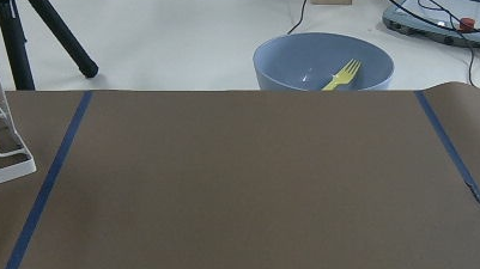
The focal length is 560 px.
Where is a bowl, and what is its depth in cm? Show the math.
Location: (301, 62)
Opposite edges: (254, 61), (392, 61)
Apparent size = 392 - 254 = 138 px
Real size ~ 19.4 cm
Depth = focal length * real size / apparent size = 560 * 19.4 / 138 = 78.7 cm
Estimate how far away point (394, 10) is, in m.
1.133
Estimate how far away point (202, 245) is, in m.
0.456
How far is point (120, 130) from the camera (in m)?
0.585
